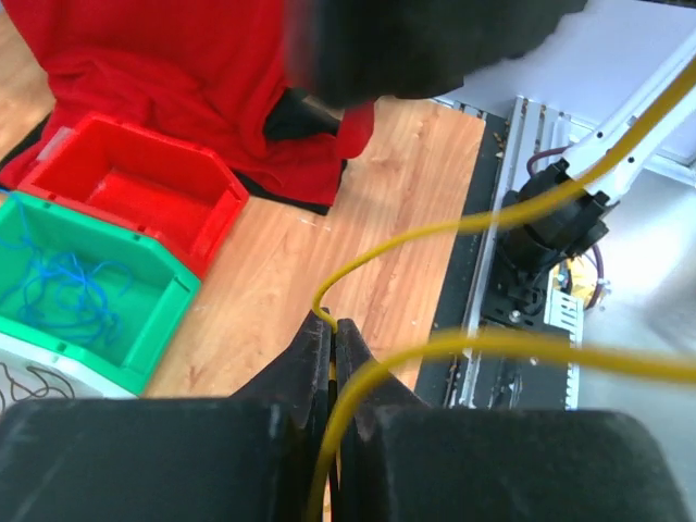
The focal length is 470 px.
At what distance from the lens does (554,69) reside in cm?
70.9

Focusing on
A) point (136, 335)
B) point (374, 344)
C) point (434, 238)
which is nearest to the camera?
point (136, 335)

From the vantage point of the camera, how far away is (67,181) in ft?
1.545

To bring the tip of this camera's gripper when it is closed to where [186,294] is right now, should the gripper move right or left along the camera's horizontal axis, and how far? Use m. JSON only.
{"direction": "left", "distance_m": 0.150}

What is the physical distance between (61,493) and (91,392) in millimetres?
410

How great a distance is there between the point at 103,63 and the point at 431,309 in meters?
0.467

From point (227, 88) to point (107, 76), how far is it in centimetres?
14.0

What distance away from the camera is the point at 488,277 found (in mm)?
553

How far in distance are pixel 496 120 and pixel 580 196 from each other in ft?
1.074

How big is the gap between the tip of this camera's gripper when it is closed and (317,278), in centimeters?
36.9

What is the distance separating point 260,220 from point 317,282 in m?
0.102

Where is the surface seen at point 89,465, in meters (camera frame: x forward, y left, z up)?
(0.031, 0.018, -0.014)

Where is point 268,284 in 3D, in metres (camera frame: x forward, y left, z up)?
(0.503, 0.086, -0.025)

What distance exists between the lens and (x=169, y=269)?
43.1 centimetres

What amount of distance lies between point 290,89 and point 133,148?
18.6 cm

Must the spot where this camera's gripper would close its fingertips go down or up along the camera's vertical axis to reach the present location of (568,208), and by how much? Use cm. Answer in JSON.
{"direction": "up", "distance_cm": 7.1}

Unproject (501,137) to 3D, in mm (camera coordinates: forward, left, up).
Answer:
(717, -232, 187)

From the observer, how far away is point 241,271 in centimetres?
50.5

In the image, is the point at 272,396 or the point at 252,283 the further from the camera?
the point at 252,283

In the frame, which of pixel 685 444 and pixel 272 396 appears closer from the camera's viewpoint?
pixel 272 396

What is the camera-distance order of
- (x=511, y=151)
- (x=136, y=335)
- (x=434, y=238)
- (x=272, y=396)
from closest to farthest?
1. (x=272, y=396)
2. (x=136, y=335)
3. (x=434, y=238)
4. (x=511, y=151)

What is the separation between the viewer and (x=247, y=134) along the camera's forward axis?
512mm

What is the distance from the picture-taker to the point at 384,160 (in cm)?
63.1

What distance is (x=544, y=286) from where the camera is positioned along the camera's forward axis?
559 millimetres

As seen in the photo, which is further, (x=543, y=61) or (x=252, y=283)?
(x=543, y=61)

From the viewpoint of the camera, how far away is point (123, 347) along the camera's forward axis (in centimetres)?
43.7

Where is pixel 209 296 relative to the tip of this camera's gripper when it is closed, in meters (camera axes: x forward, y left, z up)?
(0.335, 0.140, -0.017)
